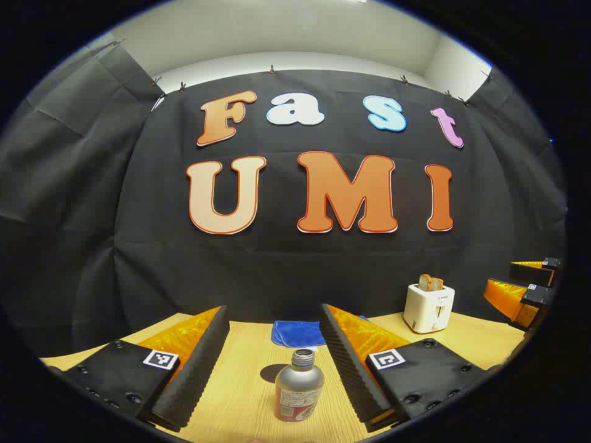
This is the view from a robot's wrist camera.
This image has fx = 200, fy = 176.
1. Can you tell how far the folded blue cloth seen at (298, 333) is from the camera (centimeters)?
55.1 centimeters
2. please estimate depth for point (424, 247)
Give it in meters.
0.684 meters
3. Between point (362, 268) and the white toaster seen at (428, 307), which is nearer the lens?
the white toaster seen at (428, 307)
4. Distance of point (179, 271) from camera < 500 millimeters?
no
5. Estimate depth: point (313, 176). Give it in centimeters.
68.8 centimeters
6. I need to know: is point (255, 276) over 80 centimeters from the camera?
no
